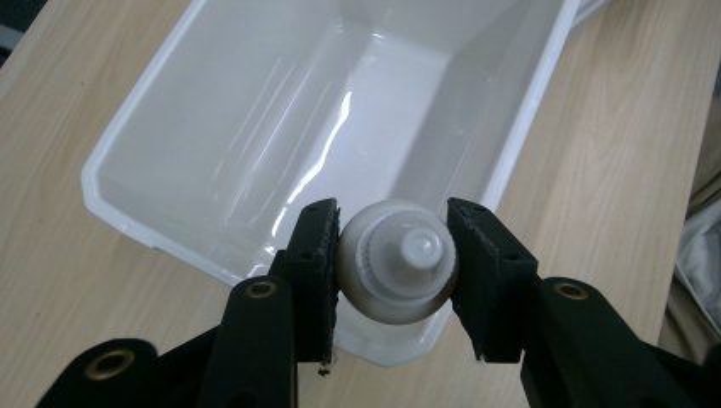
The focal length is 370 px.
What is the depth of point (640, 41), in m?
0.313
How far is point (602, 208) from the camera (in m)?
0.280
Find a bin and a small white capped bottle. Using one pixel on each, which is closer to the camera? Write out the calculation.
Bin: pixel (323, 128), depth ≈ 30.8 cm
Small white capped bottle: pixel (397, 259), depth ≈ 7.9 cm
Depths: 7.9 < 30.8
Closer to the camera: small white capped bottle
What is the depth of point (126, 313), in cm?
28.5
